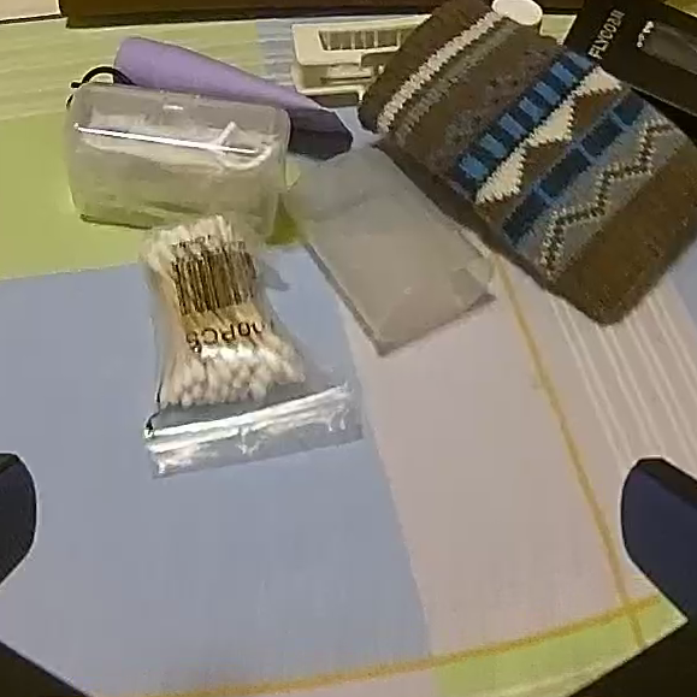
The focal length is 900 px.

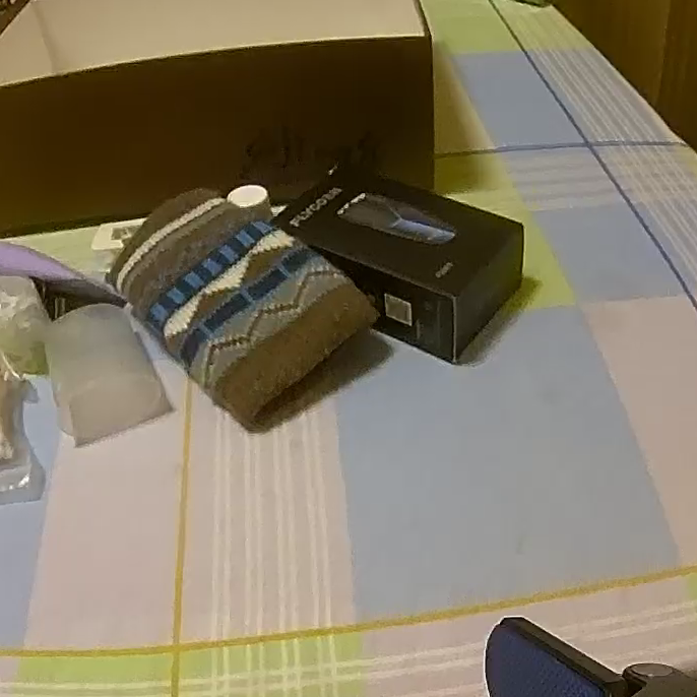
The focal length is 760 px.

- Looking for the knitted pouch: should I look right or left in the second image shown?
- left
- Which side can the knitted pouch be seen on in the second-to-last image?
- right
